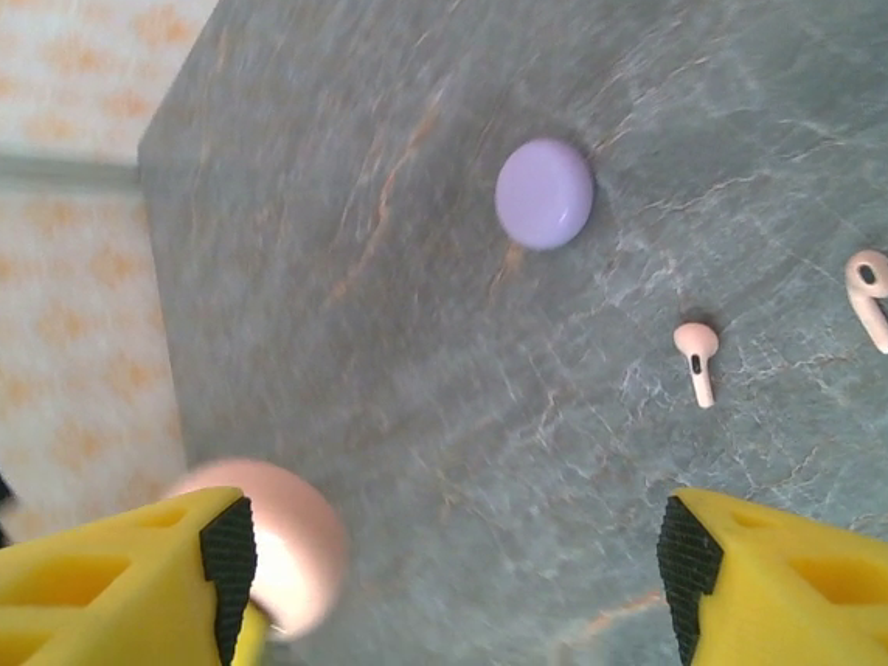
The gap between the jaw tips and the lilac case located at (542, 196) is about 19cm.
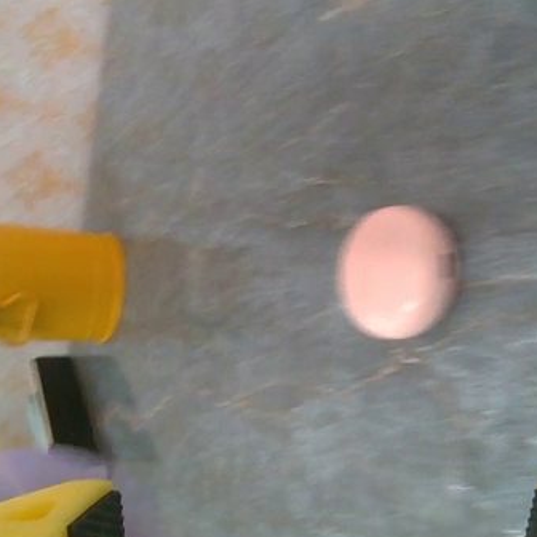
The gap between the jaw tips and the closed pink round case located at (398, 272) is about 14cm.
